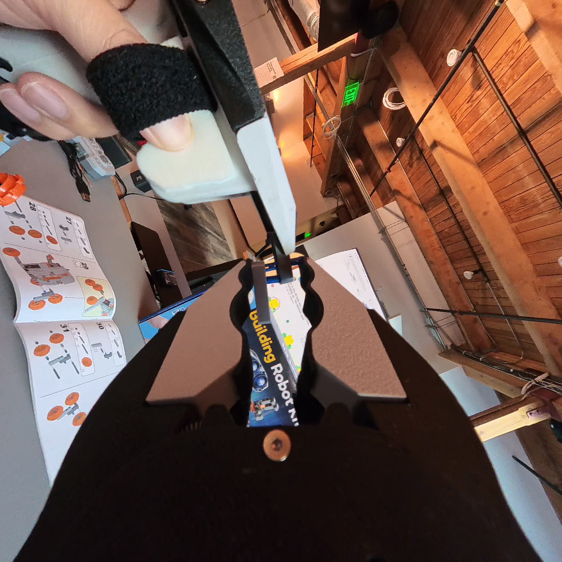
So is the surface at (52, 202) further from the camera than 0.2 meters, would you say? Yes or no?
yes
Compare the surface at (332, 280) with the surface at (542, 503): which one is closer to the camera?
The closer one is the surface at (332, 280).
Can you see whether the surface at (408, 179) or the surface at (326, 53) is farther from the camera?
The surface at (408, 179) lies farther out.
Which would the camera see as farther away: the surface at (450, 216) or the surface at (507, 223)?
The surface at (450, 216) is farther.
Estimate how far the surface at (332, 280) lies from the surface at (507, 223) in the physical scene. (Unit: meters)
Roughly 3.63 meters.
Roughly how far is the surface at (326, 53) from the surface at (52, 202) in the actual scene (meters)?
Estimated: 3.86 meters.
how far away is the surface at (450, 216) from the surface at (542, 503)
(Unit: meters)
Around 4.56 meters.
